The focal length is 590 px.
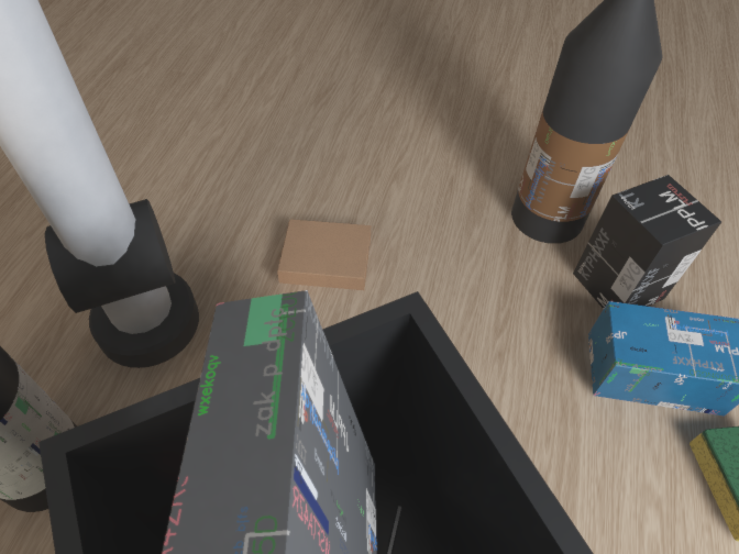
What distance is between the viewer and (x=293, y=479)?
0.805 ft

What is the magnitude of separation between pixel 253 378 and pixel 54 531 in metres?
0.15

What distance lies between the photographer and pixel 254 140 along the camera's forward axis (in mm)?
838

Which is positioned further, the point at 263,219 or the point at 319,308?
the point at 263,219

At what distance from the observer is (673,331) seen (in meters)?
0.58

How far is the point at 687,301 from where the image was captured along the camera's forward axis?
683 mm

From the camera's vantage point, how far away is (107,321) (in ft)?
1.99

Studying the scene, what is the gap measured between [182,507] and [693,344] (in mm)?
506

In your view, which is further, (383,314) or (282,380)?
(383,314)

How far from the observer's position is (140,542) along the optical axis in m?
0.43

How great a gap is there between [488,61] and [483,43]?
50mm

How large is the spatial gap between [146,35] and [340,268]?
2.092 ft

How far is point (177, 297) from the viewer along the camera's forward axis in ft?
2.06

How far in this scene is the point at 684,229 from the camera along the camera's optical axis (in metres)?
0.57

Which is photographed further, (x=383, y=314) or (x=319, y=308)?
(x=319, y=308)

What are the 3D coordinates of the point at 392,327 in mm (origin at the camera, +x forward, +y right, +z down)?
(405, 15, 34)

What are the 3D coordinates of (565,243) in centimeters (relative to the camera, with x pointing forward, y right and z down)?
(73.1, 23.7, -4.1)
